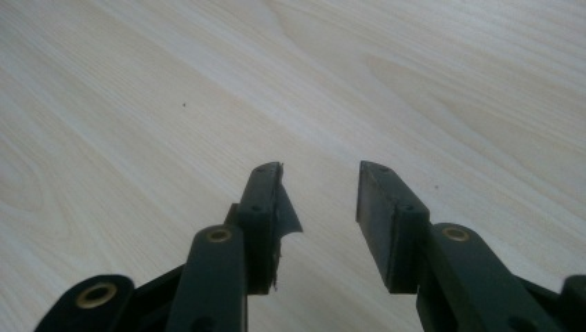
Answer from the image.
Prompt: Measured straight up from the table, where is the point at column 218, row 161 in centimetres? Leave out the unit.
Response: 0.0

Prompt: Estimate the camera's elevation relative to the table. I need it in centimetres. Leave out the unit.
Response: 16.3

